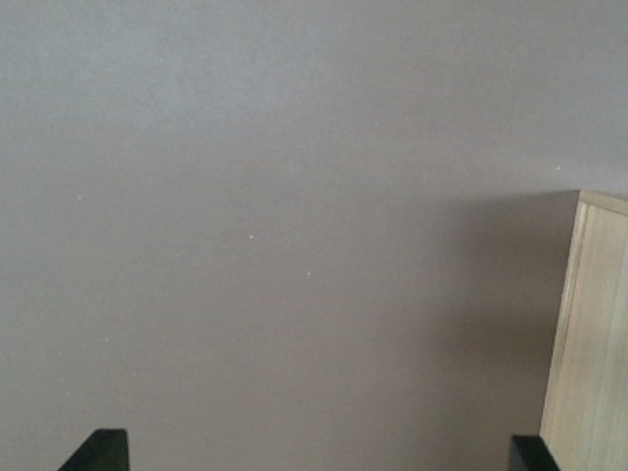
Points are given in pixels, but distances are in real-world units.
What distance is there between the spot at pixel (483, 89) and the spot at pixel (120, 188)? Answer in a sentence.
As the crow flies, the spot at pixel (483, 89) to the spot at pixel (120, 188) is 363 millimetres.
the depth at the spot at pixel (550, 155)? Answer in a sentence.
From the lens, the spot at pixel (550, 155) is about 599 millimetres away.
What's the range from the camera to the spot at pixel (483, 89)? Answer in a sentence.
The picture puts the spot at pixel (483, 89) at a depth of 597 millimetres.
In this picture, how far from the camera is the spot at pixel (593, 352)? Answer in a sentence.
The spot at pixel (593, 352) is at a depth of 524 millimetres.
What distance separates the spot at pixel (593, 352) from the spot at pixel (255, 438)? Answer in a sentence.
From the spot at pixel (593, 352) to the spot at pixel (255, 438) it is 344 millimetres.
